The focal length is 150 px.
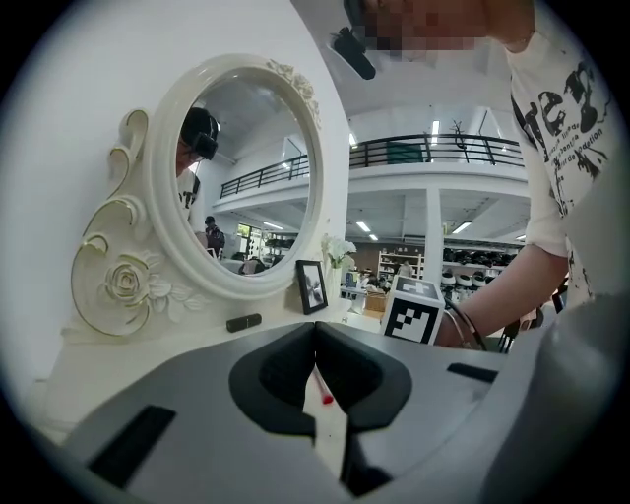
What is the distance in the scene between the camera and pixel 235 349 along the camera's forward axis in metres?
0.062

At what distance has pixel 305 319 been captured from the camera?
1.223 ft

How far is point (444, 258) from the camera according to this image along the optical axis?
80.86 inches

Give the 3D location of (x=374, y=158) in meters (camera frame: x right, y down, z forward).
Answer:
(1.248, -1.915, 2.725)

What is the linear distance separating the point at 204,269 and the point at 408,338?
1.012ft

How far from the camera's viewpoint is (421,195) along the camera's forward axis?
7.682 ft

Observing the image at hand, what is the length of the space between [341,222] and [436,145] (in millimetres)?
3365

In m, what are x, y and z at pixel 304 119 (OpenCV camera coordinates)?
(-0.039, -0.486, 0.449)

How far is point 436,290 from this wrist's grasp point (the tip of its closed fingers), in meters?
0.144

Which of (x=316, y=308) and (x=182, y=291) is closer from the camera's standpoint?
(x=182, y=291)

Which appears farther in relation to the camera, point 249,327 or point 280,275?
point 280,275

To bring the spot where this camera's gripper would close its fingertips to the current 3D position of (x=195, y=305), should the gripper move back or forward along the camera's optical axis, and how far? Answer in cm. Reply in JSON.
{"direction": "forward", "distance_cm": 10.3}

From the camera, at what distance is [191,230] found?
0.199 metres

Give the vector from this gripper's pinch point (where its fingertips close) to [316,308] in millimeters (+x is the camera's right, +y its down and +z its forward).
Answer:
(-4, 128, 328)

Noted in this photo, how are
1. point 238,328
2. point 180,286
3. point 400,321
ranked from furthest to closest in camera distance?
point 238,328
point 180,286
point 400,321

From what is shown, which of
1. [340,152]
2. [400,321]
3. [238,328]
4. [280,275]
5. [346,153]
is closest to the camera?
[400,321]

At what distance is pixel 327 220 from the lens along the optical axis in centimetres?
62.2

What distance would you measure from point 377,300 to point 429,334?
3.213ft

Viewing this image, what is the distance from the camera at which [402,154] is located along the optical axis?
96.44 inches

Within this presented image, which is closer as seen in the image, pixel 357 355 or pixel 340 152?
pixel 357 355

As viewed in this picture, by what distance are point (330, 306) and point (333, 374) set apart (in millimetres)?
456

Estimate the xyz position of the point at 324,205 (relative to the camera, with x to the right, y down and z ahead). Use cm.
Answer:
(3.6, -17.8, 57.6)

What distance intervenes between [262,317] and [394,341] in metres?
0.347

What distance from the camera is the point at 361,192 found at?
2681mm

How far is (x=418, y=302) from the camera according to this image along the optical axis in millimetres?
133

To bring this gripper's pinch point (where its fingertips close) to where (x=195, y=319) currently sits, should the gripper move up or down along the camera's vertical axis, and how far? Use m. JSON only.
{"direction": "down", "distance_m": 0.072}

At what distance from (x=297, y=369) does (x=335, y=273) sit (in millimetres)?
666
